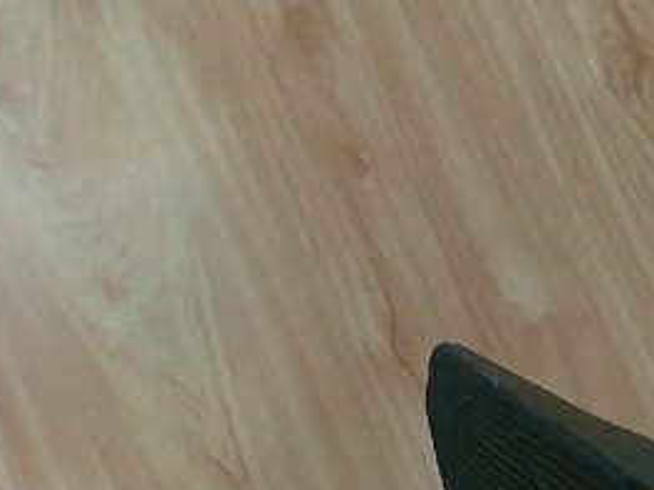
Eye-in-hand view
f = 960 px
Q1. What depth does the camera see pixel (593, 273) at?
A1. Depth: 329 mm.

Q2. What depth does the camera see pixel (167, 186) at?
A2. Depth: 309 mm.

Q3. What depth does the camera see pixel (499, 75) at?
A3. Depth: 338 mm.

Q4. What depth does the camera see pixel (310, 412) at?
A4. Depth: 303 mm.

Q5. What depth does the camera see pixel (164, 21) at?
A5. Depth: 320 mm.

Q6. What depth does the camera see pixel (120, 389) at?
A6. Depth: 293 mm.

